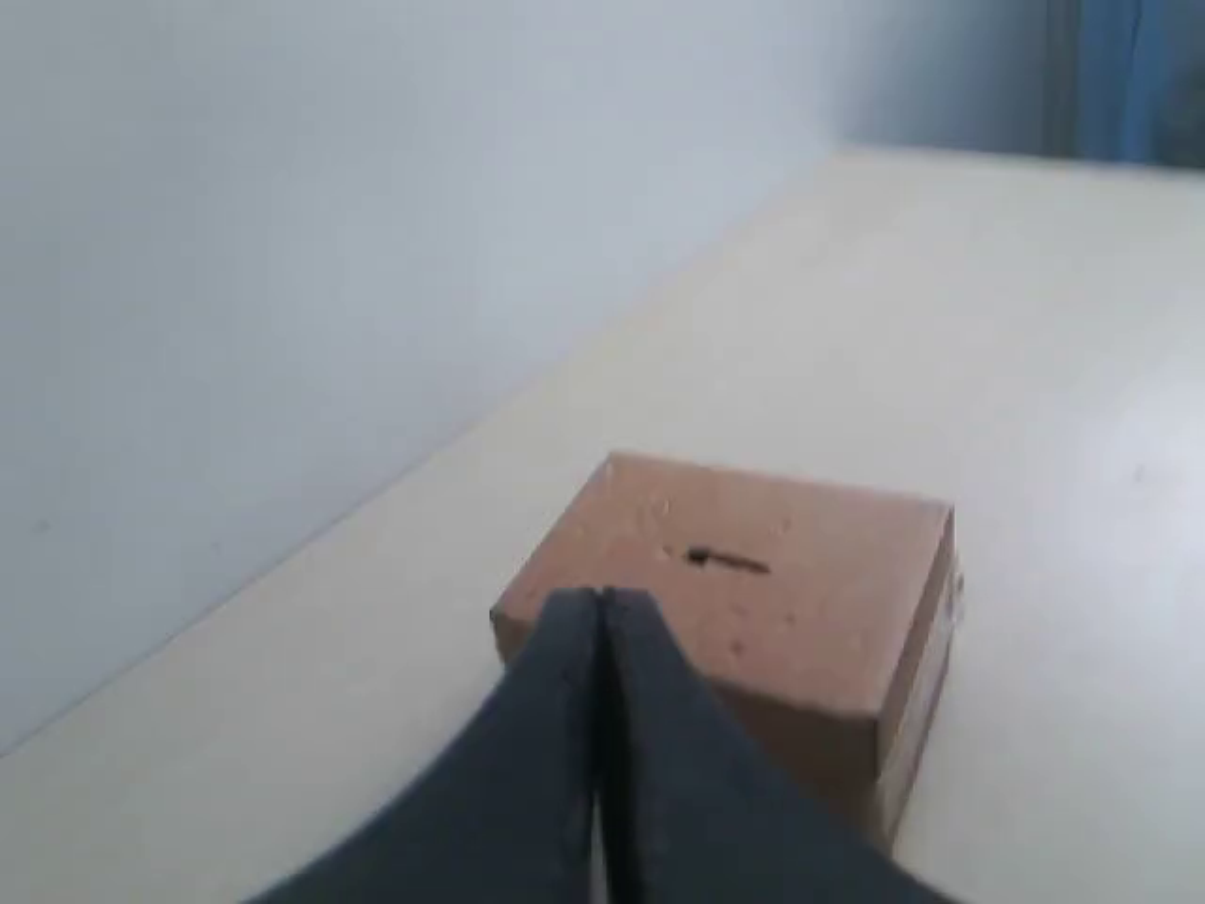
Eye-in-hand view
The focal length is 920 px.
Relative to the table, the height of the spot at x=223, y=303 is 199 millimetres.
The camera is 428 millimetres above the table.
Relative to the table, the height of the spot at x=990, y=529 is 0 millimetres.
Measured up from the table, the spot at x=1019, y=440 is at 0 millimetres.
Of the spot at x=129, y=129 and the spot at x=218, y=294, the spot at x=129, y=129 is higher.
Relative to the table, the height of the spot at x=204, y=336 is 185 millimetres.
